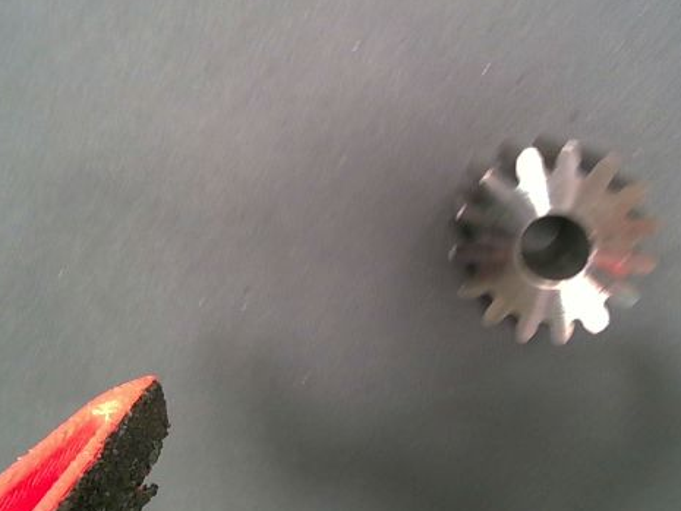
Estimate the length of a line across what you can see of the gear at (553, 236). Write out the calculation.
True span ≈ 3.9 cm
Edges: (553, 155), (553, 341)
Apparent span = 341 − 155 = 186 px
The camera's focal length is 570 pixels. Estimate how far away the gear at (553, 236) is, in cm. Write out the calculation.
Distance = focal length × true span / apparent span = 570 × 3.9 / 186 = 12.0 cm
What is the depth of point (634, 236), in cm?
11.3
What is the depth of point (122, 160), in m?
0.14
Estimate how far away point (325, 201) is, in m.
0.14
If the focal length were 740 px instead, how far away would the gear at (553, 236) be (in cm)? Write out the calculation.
Distance = focal length × true span / apparent span = 740 × 3.9 / 186 = 15.5 cm
